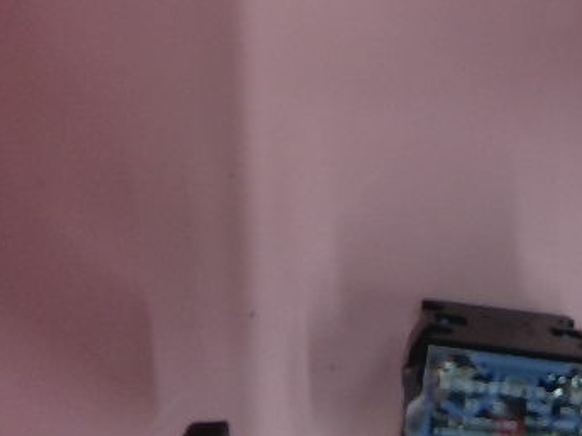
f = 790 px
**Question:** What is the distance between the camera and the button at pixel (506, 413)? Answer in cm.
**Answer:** 13.8

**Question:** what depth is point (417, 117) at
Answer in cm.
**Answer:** 15.8

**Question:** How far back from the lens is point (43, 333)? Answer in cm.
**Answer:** 17.6

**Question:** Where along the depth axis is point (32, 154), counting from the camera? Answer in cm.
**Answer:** 16.8

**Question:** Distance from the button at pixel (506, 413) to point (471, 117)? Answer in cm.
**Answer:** 5.8

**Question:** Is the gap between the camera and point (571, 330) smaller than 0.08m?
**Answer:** No.

